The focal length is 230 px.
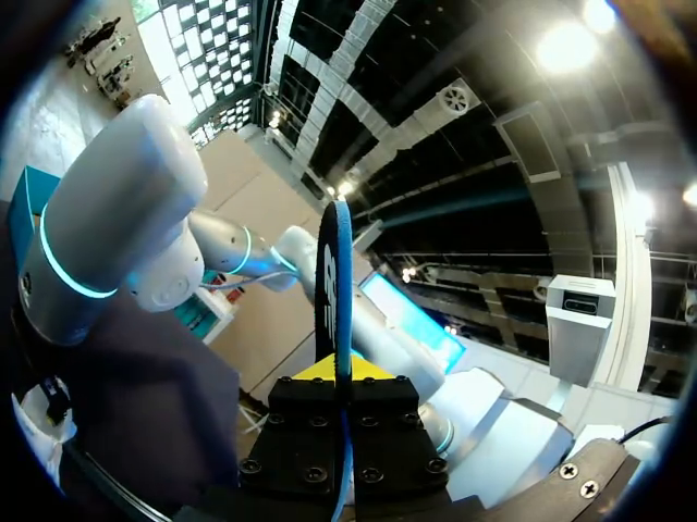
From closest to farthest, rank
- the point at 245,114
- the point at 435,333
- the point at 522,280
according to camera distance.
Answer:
the point at 435,333
the point at 522,280
the point at 245,114

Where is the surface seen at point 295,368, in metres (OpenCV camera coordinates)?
(-0.491, 0.980, 2.033)

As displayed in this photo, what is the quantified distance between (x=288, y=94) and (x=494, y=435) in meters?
8.233

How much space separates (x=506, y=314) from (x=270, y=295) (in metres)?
6.903

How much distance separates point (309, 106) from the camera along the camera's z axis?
5609mm

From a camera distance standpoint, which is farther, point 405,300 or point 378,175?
point 378,175

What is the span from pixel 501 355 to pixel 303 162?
8.269 meters

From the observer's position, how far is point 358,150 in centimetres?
585.7

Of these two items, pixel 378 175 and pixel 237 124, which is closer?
pixel 378 175

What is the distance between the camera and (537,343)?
17.268 feet

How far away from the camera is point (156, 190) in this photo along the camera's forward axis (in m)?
0.090

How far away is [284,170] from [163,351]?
28.890 feet

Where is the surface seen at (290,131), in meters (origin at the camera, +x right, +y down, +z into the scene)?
(-2.032, -4.886, 7.097)

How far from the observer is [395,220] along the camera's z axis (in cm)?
675.5

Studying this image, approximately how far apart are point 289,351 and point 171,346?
1.517 meters

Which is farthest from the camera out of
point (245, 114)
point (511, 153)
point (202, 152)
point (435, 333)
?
point (245, 114)

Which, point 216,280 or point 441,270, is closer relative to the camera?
point 216,280

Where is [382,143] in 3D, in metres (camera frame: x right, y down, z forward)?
(0.878, -3.007, 4.987)

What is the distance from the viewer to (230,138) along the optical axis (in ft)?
6.817

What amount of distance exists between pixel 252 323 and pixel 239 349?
289mm

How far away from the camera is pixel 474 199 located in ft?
14.660

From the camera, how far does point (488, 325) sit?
21.843 ft

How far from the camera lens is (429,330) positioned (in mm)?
1757
